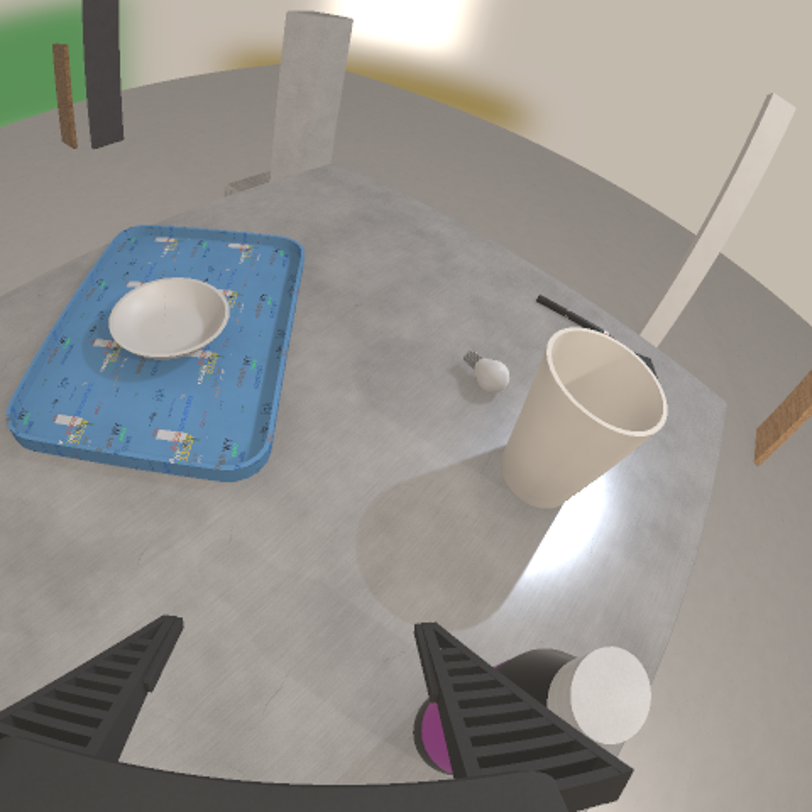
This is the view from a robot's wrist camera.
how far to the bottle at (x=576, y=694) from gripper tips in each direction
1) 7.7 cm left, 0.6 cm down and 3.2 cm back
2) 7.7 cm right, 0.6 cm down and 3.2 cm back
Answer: 2) 7.7 cm right, 0.6 cm down and 3.2 cm back
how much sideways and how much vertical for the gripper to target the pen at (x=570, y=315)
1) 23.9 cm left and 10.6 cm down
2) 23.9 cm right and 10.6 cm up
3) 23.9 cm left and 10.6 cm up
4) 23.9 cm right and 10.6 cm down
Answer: 2) 23.9 cm right and 10.6 cm up
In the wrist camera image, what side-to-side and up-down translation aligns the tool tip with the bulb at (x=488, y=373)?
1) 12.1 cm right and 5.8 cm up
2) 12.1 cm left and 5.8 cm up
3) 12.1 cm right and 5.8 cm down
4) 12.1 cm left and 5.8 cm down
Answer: 1) 12.1 cm right and 5.8 cm up
